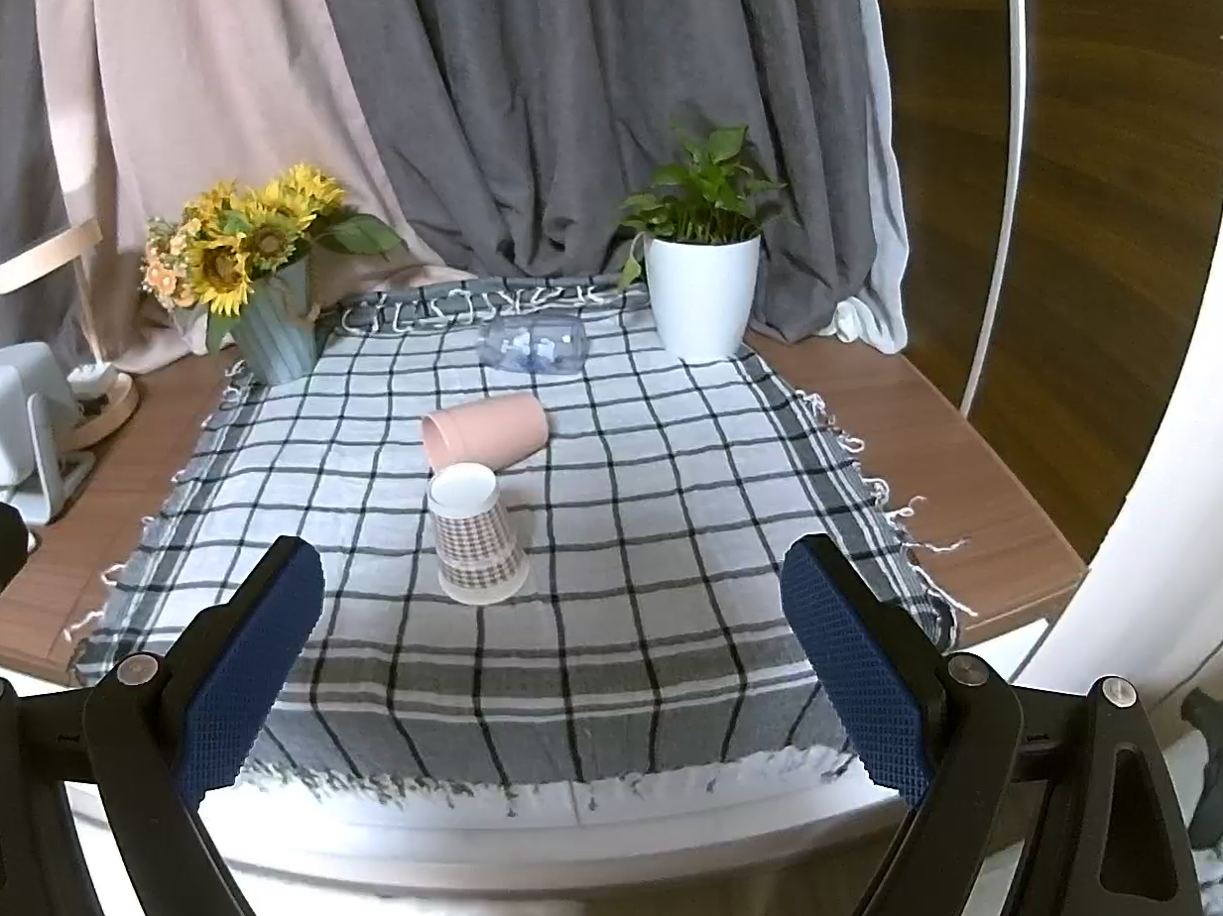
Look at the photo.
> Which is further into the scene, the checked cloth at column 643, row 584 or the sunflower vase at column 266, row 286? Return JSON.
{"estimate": "sunflower vase"}
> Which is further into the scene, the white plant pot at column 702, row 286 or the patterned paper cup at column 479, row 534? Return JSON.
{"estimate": "white plant pot"}
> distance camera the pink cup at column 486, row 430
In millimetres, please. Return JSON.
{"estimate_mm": 543}
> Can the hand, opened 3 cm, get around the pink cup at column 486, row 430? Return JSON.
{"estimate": false}
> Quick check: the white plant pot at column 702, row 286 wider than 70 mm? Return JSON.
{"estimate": true}
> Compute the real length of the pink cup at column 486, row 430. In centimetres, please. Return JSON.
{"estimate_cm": 12.3}
